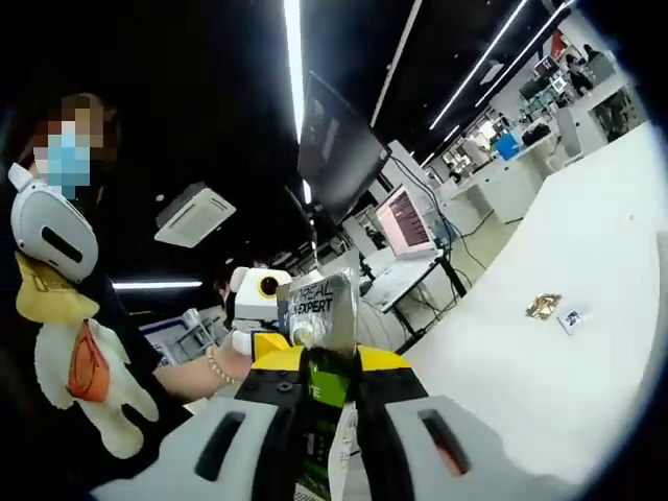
Query: Estimate the real-world distance between pixel x=305, y=198 and pixel x=475, y=196.
Result: About 3.15 meters.
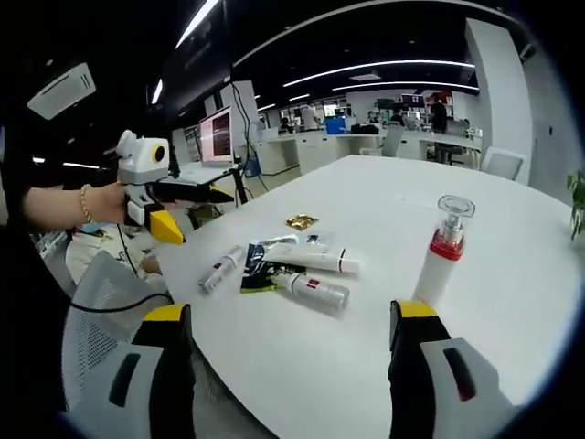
Query: Estimate the real-world distance between pixel x=370, y=306 and pixel x=345, y=147.
Result: About 2.79 meters.
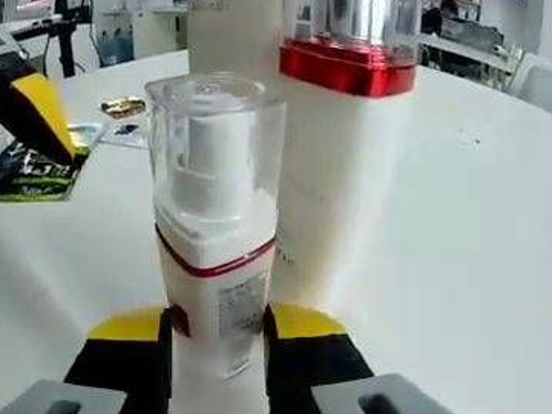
Query: Estimate the real-world distance between pixel x=379, y=23 and pixel x=55, y=287.
Result: About 0.20 meters.
